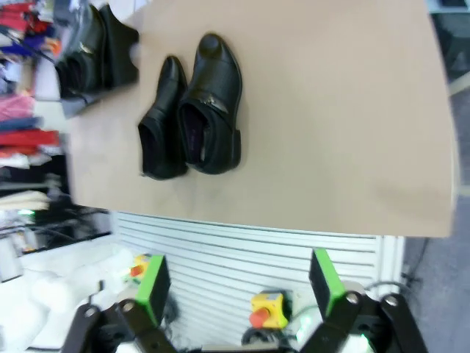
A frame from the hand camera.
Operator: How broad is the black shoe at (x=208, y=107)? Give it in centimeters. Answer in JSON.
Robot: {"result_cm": 9.9}
